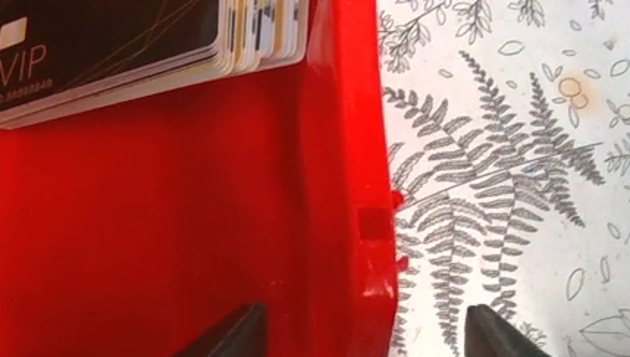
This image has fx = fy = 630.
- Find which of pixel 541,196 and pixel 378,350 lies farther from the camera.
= pixel 541,196
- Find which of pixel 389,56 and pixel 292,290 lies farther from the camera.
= pixel 389,56
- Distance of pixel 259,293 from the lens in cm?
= 20
